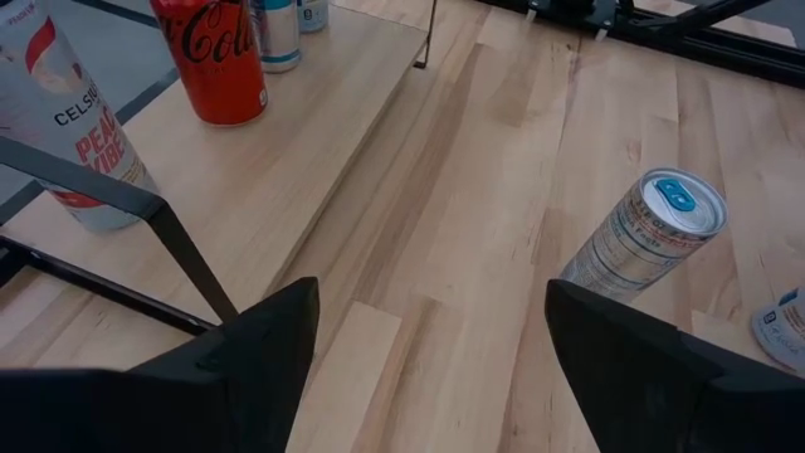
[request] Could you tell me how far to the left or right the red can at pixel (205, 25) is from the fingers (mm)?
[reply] 155 mm left
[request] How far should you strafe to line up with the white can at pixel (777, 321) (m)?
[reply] 0.289 m right
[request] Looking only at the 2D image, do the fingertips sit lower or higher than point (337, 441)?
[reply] higher
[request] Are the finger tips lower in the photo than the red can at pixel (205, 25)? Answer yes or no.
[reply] yes
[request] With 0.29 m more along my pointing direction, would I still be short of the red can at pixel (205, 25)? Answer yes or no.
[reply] no
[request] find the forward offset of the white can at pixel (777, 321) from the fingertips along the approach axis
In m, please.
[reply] approx. 0.186 m
